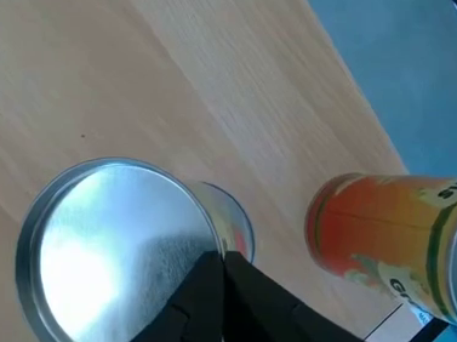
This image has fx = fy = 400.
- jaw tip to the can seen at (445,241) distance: 10.5 centimeters
